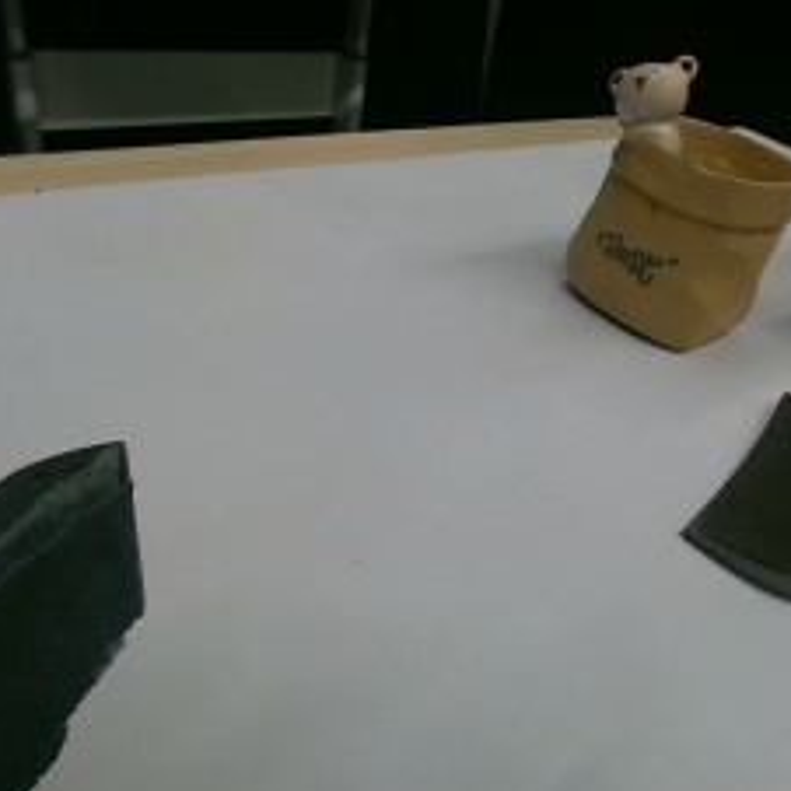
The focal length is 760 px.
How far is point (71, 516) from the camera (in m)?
0.071
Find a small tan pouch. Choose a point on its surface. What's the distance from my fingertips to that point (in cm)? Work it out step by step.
Where the fingertips would meet: at (505, 470), depth: about 11.4 cm
Small tan pouch: at (691, 215), depth: about 29.4 cm
Forward = object depth - fingertip depth = 29.4 - 11.4 = 18.0 cm
Right of the fingertips: about 8.7 cm
Down from the fingertips: about -8.7 cm
Straight-line distance = sqrt(forward^2 + right^2 + down^2) = sqrt(18.0^2 + 8.7^2 + (-8.7)^2) = 21.8 cm
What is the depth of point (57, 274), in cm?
29.0
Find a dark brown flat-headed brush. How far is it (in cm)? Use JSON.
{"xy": [789, 526], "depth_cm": 24.0}
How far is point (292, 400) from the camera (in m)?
0.255
